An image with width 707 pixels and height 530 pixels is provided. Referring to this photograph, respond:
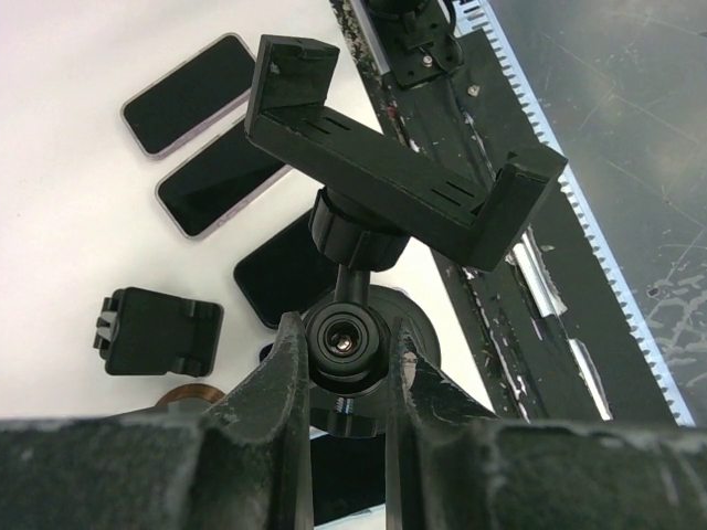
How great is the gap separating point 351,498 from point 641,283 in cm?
39.8

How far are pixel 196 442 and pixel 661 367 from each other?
45.8cm

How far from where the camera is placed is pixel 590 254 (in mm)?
420

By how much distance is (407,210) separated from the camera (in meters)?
0.102

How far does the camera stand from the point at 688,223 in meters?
0.414

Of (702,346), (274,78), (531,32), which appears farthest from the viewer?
(531,32)

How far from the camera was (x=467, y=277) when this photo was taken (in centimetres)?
43.3

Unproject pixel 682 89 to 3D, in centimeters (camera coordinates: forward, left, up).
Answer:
(43.7, -30.6, 16.3)

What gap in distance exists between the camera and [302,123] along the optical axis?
115 millimetres

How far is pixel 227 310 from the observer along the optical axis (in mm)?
457

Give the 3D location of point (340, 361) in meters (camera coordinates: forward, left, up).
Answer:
(0.106, 0.003, -0.021)

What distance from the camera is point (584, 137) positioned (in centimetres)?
44.1

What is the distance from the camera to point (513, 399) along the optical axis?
41.0 centimetres

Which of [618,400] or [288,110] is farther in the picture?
[618,400]

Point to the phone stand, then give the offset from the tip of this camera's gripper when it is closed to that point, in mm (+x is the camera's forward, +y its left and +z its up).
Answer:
(391, 165), offset (-39, -9, 42)

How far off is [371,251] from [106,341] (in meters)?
0.408

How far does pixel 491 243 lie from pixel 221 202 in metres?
0.411

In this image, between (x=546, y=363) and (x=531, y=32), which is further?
(x=531, y=32)
